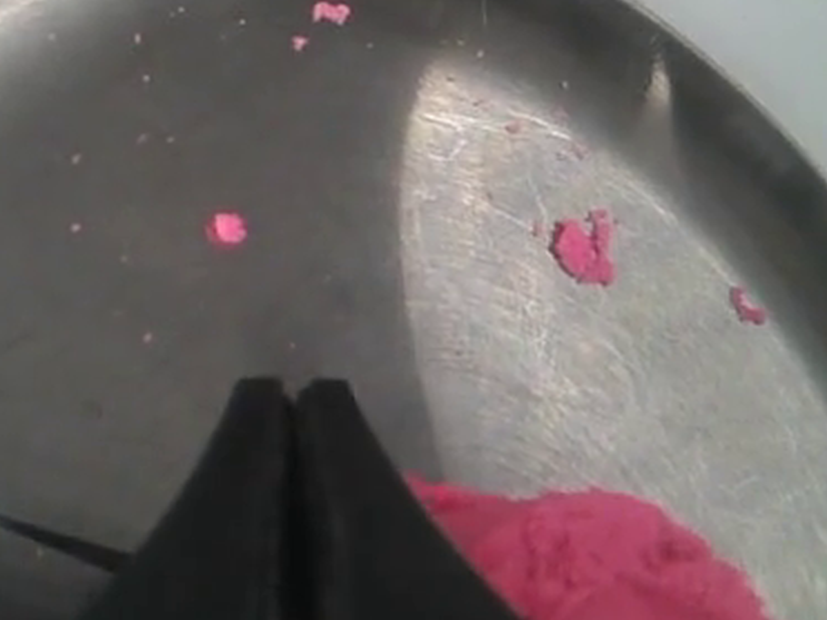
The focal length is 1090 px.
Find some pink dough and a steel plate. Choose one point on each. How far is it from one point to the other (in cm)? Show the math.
Pink dough: pixel (582, 253), depth ≈ 20.6 cm
Steel plate: pixel (23, 346), depth ≈ 14.5 cm
Difference in the image plane ≈ 9.1 cm
Depth difference = 20.6 − 14.5 = 6.1 cm
Distance = √(difference in the image plane² + depth difference²) = √(9.1² + 6.1²) = 11.0 cm
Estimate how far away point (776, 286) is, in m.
0.227
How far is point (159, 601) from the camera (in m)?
0.075
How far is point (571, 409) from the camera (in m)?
0.189
